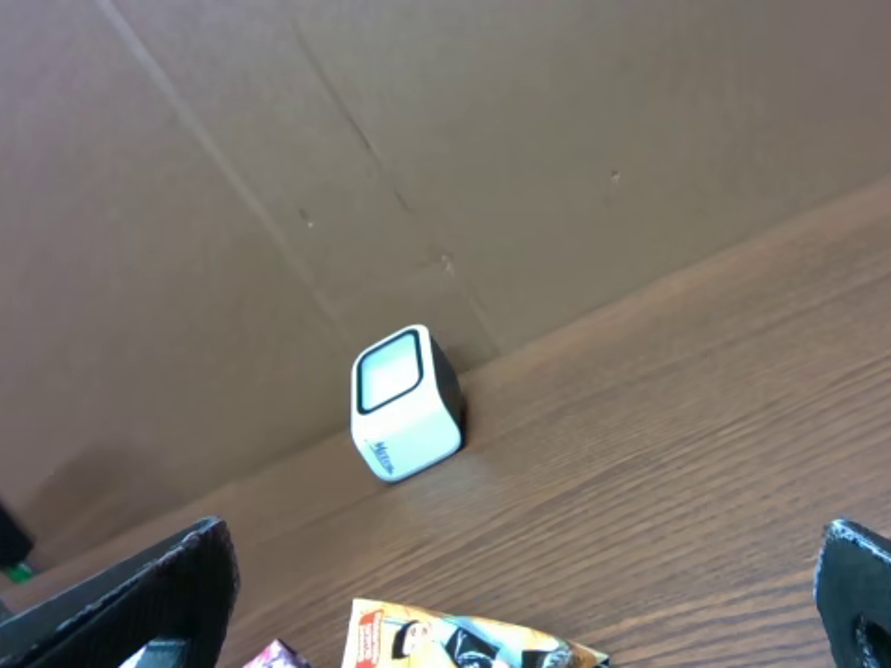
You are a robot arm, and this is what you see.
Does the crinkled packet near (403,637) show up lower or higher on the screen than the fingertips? Lower.
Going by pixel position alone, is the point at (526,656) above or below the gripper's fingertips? Below.
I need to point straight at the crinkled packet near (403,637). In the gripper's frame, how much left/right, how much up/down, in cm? 5.7 centimeters to the left / 17.8 centimeters down.
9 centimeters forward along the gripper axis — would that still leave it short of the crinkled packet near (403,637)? Yes.
